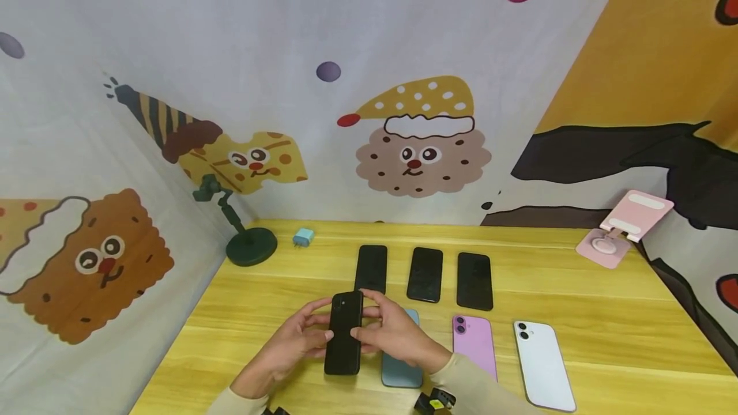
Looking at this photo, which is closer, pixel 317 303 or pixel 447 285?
pixel 317 303

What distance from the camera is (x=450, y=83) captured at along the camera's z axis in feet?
1.382

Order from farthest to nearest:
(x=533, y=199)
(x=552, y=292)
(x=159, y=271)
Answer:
1. (x=533, y=199)
2. (x=552, y=292)
3. (x=159, y=271)

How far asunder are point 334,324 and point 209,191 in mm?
372

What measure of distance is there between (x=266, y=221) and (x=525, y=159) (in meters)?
0.672

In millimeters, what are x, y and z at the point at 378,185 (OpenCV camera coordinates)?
(26, -56, 622)

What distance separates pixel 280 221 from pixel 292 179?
0.205m

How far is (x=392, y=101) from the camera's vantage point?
0.448m

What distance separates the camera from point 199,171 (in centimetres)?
59.8

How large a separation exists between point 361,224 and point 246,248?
30.8cm

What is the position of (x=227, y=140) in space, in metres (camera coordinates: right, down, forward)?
(-0.274, -0.146, 0.530)

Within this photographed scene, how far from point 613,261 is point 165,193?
97.3cm

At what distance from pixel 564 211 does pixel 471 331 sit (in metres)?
0.411

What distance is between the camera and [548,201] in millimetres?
638

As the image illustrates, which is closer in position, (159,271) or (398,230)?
(159,271)

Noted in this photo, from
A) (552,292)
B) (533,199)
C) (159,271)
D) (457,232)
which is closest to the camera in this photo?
(159,271)

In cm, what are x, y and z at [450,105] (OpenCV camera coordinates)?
(13.9, -18.8, 44.8)

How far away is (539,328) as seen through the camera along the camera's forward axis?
52.3 cm

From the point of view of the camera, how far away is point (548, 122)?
18.44 inches

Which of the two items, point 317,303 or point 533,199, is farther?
point 533,199

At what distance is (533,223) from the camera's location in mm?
719

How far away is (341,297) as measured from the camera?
511 mm

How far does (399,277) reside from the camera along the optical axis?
2.051ft
